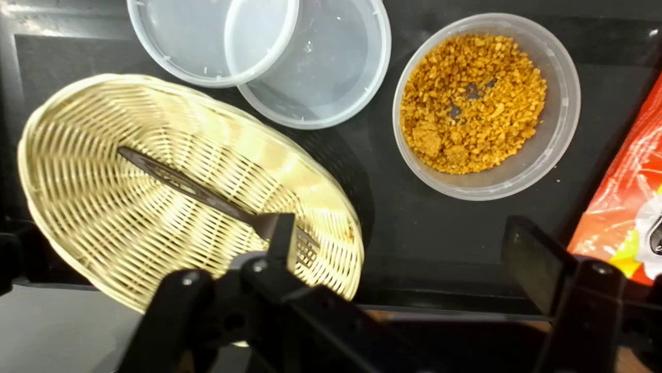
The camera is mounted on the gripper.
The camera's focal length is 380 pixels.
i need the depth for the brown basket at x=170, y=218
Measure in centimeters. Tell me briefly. The brown basket at x=170, y=218 sits about 32 cm away.
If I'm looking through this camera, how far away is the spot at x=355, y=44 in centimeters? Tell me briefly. It's roughly 28 cm from the lens.
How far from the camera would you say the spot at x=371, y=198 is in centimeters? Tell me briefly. The camera is 31 cm from the spot at x=371, y=198.
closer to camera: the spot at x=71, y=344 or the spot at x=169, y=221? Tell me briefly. The spot at x=169, y=221, it seems.
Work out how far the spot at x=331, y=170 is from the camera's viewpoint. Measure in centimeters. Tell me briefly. 30 cm from the camera.
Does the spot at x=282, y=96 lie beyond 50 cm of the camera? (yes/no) no
